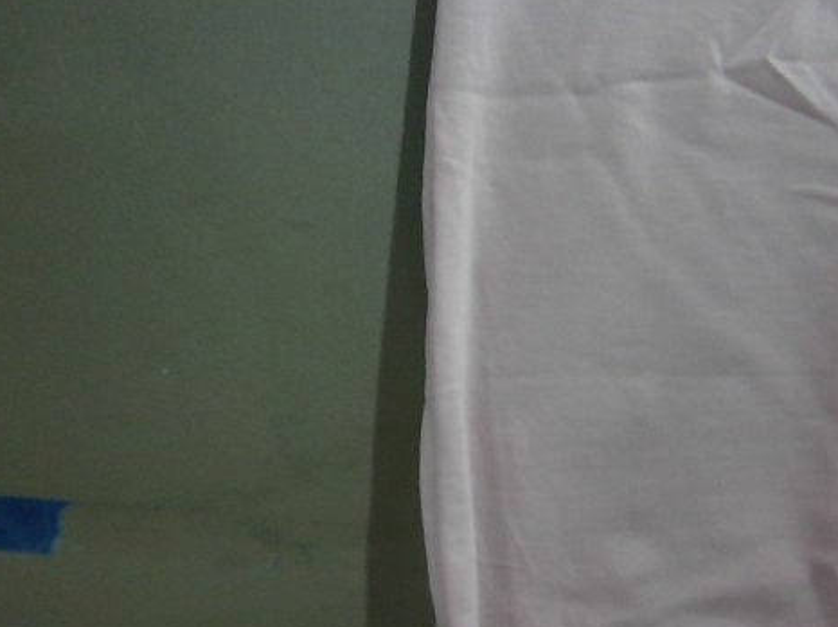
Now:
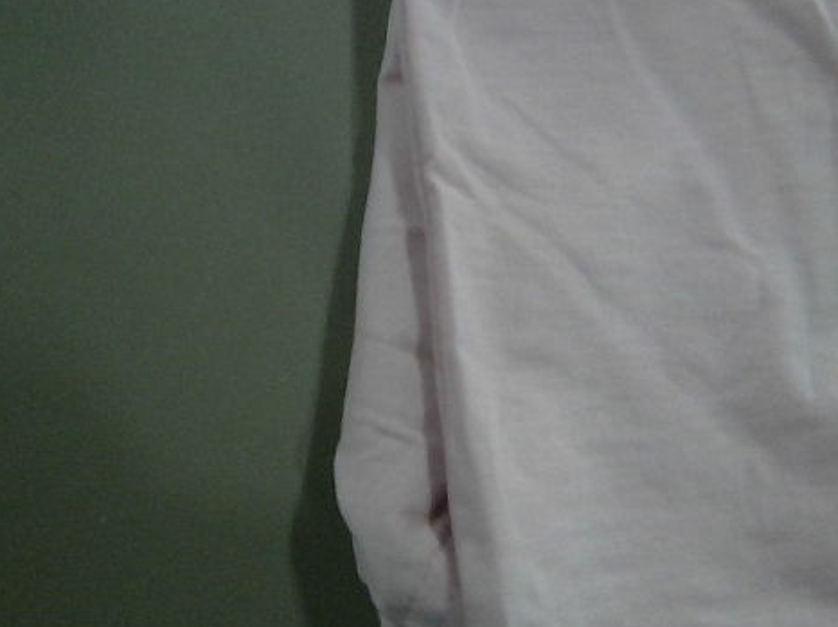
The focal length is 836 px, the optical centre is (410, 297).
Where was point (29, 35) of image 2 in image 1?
out of view
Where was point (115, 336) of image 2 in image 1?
out of view
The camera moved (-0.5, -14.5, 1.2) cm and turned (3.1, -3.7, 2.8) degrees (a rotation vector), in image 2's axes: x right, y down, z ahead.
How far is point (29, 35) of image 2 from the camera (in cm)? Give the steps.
Match in image 1: out of view, so can't triangulate
Depth by eye ≈ 17.6 cm
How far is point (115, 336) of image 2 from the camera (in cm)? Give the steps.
Match in image 1: out of view, so can't triangulate
Depth by eye ≈ 16.9 cm
